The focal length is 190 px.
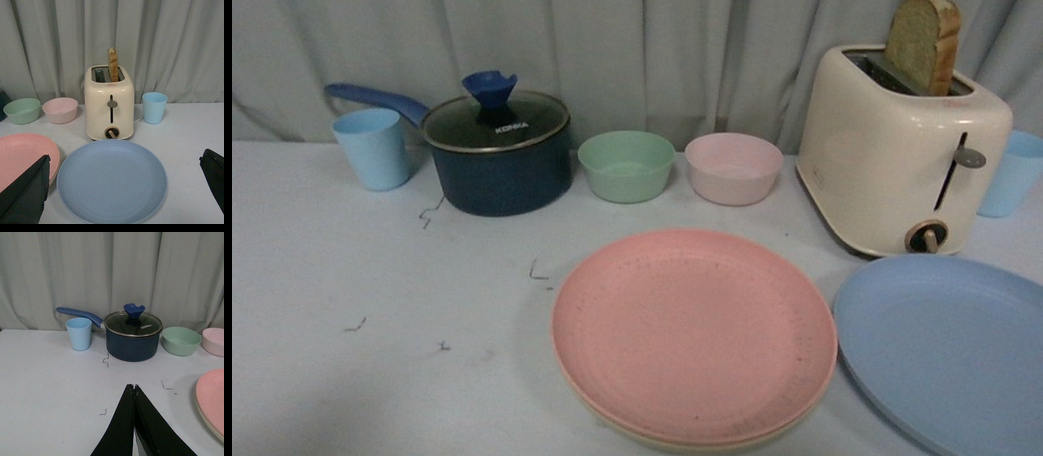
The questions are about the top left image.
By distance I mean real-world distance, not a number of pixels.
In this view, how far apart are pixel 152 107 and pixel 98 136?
0.618ft

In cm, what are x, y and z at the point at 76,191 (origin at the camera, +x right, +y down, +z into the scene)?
(-7.1, 16.0, 36.7)

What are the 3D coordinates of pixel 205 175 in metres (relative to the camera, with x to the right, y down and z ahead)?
(0.049, 0.033, 0.099)

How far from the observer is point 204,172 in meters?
0.099

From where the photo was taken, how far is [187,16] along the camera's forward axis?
0.550m

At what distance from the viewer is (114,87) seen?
0.449 metres

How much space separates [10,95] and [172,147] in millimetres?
578

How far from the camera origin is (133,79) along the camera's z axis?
63.3cm

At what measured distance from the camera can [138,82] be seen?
65.4 centimetres

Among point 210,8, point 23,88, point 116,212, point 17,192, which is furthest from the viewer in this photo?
point 23,88

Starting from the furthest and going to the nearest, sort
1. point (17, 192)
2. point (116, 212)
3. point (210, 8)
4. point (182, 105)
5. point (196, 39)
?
1. point (182, 105)
2. point (196, 39)
3. point (210, 8)
4. point (116, 212)
5. point (17, 192)

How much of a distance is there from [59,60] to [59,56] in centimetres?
1.6

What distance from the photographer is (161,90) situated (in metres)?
0.676

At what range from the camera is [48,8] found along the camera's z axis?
0.517 m

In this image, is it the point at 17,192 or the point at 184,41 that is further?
the point at 184,41

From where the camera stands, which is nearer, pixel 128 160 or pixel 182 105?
pixel 128 160

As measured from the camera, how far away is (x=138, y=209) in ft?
1.108

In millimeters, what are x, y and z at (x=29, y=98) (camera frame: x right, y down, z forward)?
(-295, -49, 651)

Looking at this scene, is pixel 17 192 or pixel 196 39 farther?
pixel 196 39

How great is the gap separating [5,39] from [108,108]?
0.388m

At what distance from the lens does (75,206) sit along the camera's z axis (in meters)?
0.333

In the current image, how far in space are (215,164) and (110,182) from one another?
0.331 meters

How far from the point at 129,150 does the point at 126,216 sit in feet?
0.542
